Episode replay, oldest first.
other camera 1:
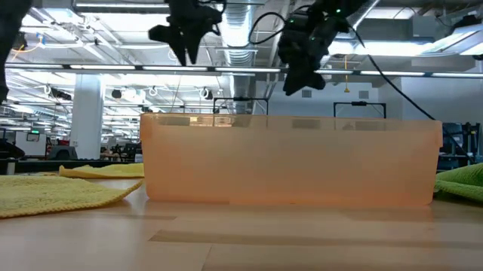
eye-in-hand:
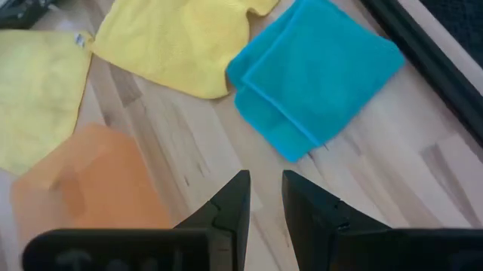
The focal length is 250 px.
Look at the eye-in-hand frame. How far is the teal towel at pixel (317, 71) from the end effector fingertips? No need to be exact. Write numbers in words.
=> eight inches
